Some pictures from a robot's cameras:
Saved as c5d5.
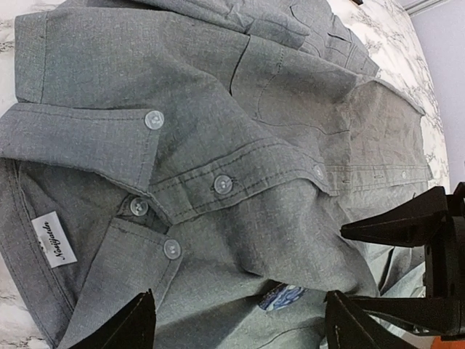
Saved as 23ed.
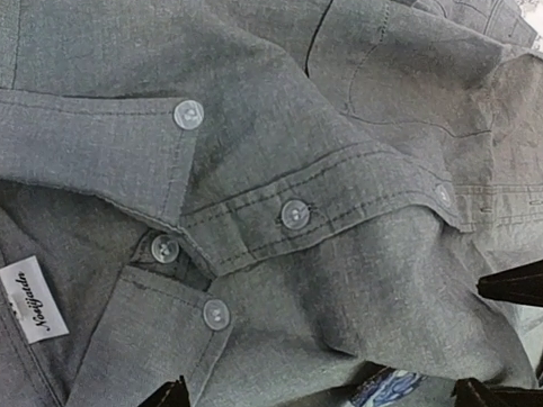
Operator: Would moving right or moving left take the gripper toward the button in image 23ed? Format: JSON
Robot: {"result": "left"}
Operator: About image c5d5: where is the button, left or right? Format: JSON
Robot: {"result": "left"}
